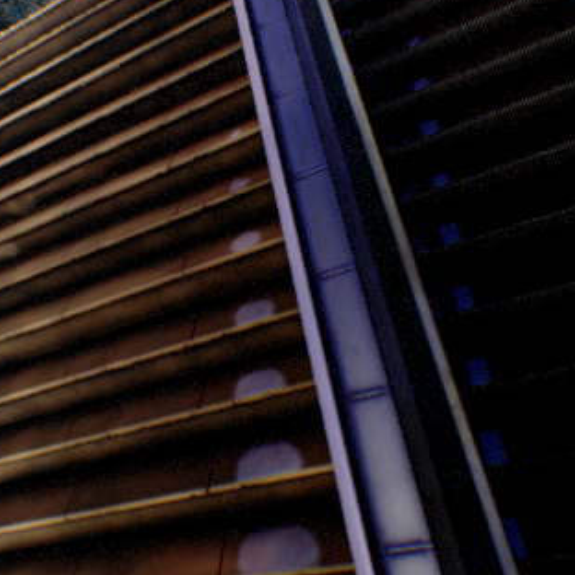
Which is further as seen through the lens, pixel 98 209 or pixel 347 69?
pixel 98 209

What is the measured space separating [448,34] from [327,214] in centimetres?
218

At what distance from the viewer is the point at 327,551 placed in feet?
10.4

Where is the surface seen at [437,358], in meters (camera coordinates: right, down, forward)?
(0.78, 0.35, 3.39)

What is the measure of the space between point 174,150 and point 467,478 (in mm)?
2923

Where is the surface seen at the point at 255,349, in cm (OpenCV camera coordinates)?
(-22, 36, 375)

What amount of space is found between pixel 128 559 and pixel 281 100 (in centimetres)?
280

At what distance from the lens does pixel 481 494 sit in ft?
10.4

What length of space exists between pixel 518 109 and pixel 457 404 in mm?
1918

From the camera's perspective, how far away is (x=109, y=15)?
521 centimetres

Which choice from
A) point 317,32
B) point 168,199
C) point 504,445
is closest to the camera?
point 504,445

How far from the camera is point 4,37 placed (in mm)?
5690

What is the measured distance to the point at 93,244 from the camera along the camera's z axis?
430 centimetres

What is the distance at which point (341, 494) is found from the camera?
255cm

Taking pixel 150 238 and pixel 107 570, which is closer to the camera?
pixel 107 570

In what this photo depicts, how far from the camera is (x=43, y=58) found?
18.0ft

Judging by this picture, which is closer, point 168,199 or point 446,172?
point 446,172

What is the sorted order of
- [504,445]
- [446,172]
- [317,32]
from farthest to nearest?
[446,172] → [317,32] → [504,445]

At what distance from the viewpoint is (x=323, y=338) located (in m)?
2.78

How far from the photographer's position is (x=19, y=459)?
411cm

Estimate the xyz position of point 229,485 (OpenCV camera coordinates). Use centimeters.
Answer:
(-34, 105, 343)

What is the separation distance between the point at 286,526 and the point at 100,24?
4600 mm

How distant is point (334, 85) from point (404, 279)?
1.23 m
